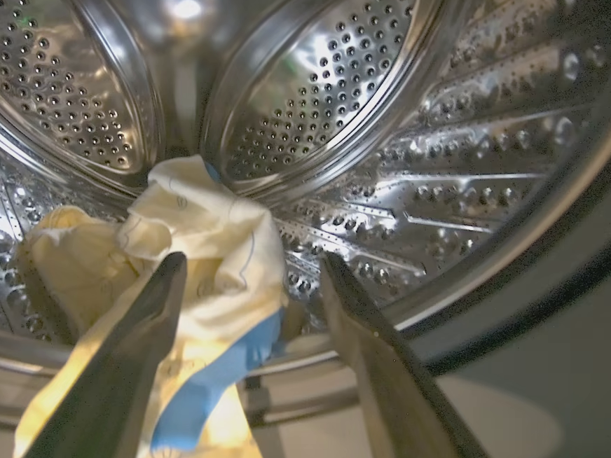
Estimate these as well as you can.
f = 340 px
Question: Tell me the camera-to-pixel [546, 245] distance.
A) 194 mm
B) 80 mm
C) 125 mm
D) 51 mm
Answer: C

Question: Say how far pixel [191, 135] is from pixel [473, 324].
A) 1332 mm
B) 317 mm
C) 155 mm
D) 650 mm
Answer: B

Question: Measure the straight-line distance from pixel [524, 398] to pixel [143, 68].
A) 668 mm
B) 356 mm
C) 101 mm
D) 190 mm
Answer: B

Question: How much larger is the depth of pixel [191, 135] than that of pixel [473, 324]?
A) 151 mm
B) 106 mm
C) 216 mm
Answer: C

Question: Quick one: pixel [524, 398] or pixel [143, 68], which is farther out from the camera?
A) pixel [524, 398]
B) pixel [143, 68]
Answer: B

